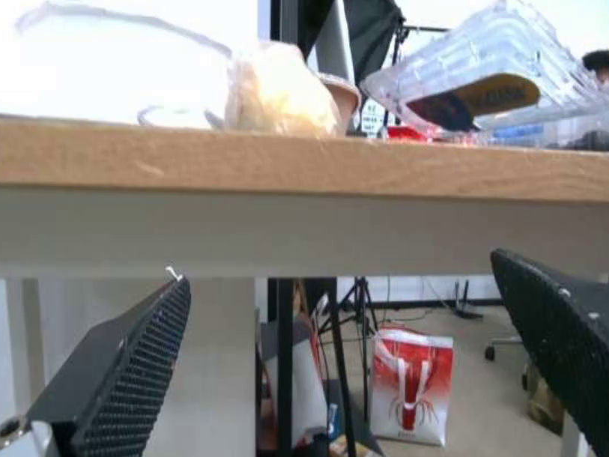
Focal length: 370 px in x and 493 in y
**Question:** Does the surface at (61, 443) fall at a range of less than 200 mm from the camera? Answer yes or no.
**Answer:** yes

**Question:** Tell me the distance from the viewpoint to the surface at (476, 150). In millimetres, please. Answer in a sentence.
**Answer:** Along the camera's viewing axis, the surface at (476, 150) is 181 mm out.

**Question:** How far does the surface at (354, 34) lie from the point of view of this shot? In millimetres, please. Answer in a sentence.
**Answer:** Seen from the camera, the surface at (354, 34) lies at a depth of 1356 mm.

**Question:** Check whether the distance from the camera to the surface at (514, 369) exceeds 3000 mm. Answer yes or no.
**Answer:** no

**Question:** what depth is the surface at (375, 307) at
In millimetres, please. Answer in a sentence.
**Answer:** From the look of it, the surface at (375, 307) is 3036 mm from the camera.

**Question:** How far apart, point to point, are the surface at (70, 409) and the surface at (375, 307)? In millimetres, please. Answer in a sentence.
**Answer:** The distance separating the surface at (70, 409) and the surface at (375, 307) is roughly 3076 mm.

